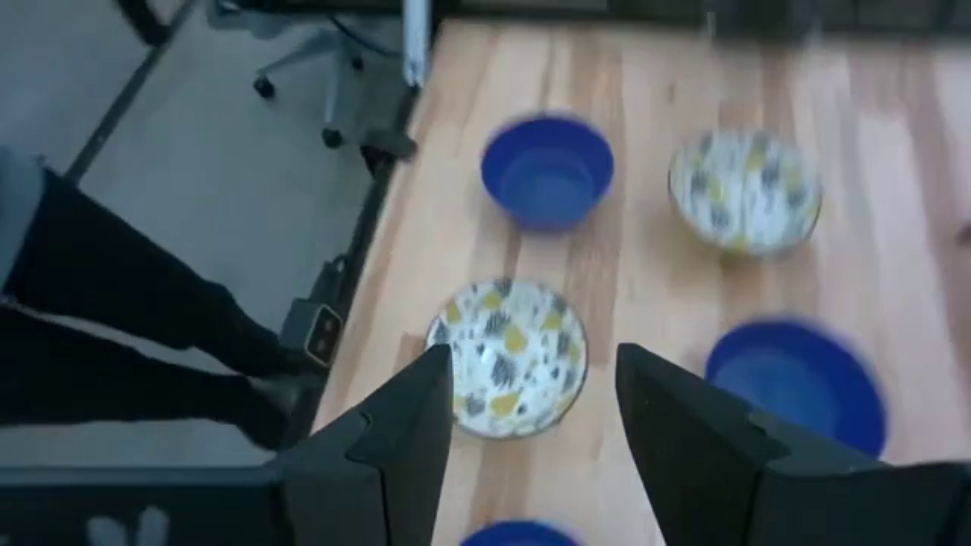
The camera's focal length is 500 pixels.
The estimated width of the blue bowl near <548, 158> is 108 millimeters.
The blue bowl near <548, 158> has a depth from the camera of 485 millimeters.
